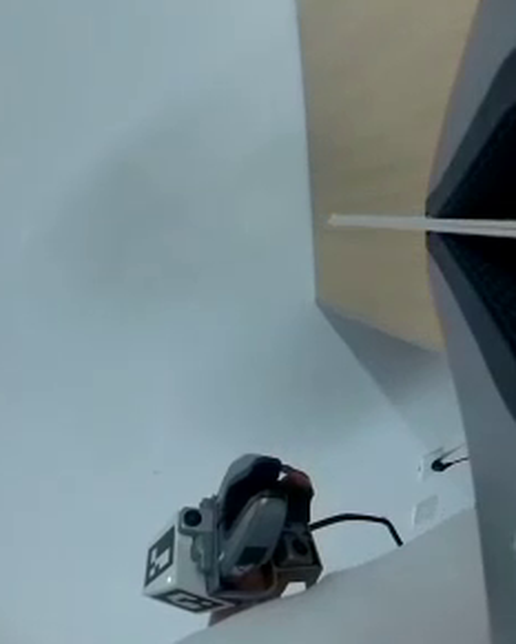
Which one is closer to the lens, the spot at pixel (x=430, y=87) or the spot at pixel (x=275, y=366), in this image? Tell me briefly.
The spot at pixel (x=430, y=87), I think.
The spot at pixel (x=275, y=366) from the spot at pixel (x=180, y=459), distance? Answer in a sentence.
My estimate is 29.4 cm.
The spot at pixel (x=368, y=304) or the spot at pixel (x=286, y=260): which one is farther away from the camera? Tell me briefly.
Looks like the spot at pixel (x=286, y=260).
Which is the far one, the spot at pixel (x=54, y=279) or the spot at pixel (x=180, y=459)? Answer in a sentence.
I think the spot at pixel (x=180, y=459).
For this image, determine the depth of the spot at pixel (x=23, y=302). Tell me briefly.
Depth: 58.4 cm.
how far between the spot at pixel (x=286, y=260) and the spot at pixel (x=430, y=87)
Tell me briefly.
Straight line: 44.4 cm.
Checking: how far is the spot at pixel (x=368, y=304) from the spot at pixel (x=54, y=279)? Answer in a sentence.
That's roughly 58.5 cm.
